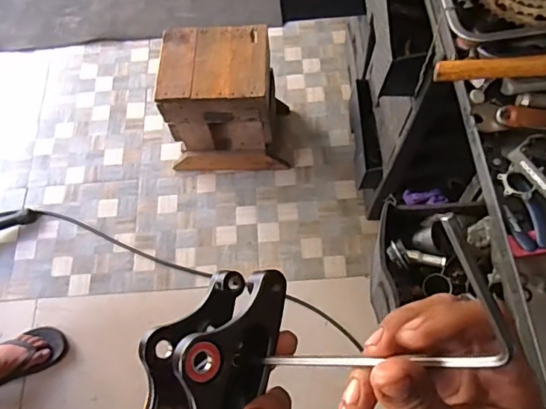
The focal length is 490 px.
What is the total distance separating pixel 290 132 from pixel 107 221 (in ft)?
2.273

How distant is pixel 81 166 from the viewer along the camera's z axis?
1.699 metres

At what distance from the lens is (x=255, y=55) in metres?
1.361

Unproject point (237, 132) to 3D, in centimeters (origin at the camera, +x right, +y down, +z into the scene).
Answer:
(-10.8, -22.0, 150.1)

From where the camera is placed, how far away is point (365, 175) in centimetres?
134.4

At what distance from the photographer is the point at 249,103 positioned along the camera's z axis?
133.3 cm

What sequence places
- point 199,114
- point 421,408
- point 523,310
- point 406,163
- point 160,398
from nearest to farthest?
1. point 421,408
2. point 160,398
3. point 523,310
4. point 406,163
5. point 199,114

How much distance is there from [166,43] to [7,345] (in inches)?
38.57

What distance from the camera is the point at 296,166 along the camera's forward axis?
1661 mm

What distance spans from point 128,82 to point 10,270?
2.560 ft

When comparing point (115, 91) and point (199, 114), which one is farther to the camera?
point (115, 91)

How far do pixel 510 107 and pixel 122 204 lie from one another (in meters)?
1.278

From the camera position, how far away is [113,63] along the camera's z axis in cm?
187.2

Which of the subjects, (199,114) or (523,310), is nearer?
(523,310)

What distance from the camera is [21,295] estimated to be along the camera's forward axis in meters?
1.535

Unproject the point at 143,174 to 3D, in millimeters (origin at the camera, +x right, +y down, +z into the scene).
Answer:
(-446, -104, 1678)

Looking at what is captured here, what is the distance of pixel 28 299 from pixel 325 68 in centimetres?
128.7

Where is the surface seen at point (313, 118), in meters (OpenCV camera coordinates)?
(0.142, -0.306, 1.743)

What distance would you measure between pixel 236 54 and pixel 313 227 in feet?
1.891

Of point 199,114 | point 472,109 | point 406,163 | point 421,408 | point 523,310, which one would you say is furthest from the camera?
point 199,114

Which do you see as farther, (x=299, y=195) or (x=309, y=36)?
(x=309, y=36)

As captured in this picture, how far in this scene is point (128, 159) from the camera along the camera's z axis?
1708 mm

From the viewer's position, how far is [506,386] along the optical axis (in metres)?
0.234
